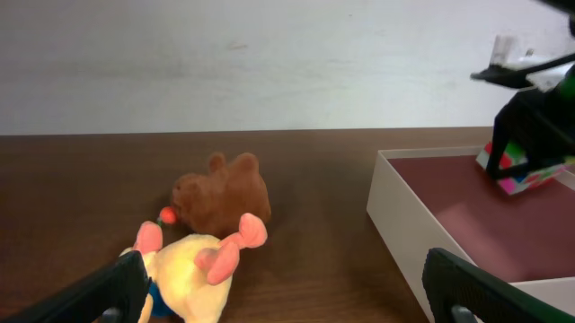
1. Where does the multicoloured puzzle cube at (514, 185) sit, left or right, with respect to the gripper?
right
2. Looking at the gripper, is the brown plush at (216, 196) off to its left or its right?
left
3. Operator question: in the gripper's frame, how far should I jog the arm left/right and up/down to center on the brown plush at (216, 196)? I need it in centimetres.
left by 7.9 centimetres / down by 10.4 centimetres
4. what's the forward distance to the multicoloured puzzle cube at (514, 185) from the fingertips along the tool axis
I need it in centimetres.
20.0 centimetres
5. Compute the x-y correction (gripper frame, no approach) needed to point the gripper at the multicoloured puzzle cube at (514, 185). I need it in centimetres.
right by 24.5 centimetres / down by 8.8 centimetres
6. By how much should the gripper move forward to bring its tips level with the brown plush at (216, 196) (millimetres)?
202 millimetres
